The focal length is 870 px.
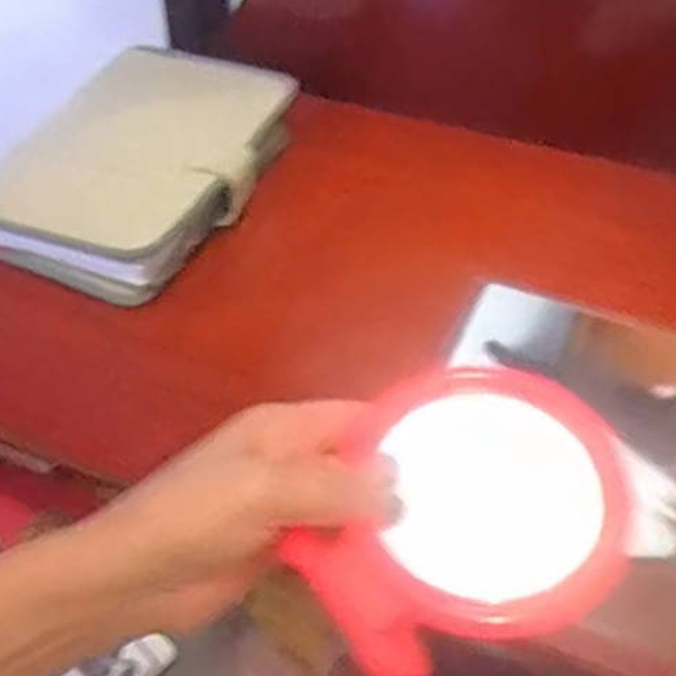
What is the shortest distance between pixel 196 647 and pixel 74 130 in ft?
1.158

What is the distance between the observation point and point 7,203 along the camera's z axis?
1.915ft

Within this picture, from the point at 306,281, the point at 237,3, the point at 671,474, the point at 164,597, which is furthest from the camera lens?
the point at 237,3

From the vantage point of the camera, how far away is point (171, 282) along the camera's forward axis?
57.0 cm

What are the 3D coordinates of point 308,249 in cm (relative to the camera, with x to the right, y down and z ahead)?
(-2.1, -6.1, 59.1)

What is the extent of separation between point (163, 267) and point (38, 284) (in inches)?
3.21

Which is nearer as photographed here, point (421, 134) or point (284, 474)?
point (284, 474)

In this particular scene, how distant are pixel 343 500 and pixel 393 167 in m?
0.338

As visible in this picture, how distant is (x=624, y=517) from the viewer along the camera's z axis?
318mm

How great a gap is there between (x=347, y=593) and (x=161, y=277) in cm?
29.0

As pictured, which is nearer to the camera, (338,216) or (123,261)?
(123,261)

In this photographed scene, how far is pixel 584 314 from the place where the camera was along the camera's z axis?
54.9 centimetres

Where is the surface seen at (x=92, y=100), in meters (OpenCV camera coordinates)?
(-0.174, -0.168, 0.605)

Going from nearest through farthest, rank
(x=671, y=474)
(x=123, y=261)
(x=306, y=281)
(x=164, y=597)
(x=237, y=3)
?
(x=164, y=597) < (x=671, y=474) < (x=123, y=261) < (x=306, y=281) < (x=237, y=3)

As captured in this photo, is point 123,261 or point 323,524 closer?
point 323,524

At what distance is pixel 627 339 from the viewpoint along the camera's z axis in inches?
21.24

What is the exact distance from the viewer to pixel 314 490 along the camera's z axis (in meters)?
0.313

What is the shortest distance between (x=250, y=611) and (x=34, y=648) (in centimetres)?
24.9

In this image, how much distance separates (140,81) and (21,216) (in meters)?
0.132

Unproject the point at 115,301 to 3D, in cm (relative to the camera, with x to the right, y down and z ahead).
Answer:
(-14.2, -2.4, 54.7)

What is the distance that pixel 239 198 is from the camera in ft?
1.938

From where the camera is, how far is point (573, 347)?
535 millimetres

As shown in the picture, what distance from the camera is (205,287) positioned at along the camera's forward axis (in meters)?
0.577
